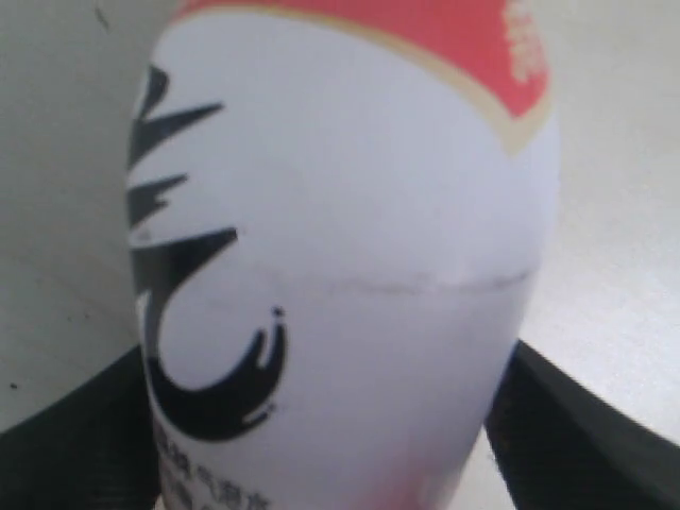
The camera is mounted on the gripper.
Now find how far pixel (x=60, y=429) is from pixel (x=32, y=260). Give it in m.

The actual distance between pixel (x=32, y=260) and pixel (x=60, y=429) is close to 0.055 metres.

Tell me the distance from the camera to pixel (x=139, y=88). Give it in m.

Relative to the camera, pixel (x=139, y=88) sits at a depth of 0.109 metres.

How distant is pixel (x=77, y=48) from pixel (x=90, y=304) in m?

Pixel (x=90, y=304) and pixel (x=77, y=48) sit about 0.057 metres from each other.

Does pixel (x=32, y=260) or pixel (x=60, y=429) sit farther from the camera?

Between pixel (x=60, y=429) and pixel (x=32, y=260), the one that lies farther from the camera is pixel (x=32, y=260).

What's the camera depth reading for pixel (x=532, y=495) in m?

Pixel (x=532, y=495) appears at a camera distance of 0.096 metres.

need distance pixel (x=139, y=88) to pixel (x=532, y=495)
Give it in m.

The direct distance between pixel (x=139, y=88) and pixel (x=532, y=495) works out to 0.109 metres.

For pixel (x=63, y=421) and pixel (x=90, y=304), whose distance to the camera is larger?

Comparing pixel (x=90, y=304) and pixel (x=63, y=421), the more distant object is pixel (x=90, y=304).

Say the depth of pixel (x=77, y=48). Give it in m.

The camera depth at pixel (x=77, y=48) is 0.104 metres.

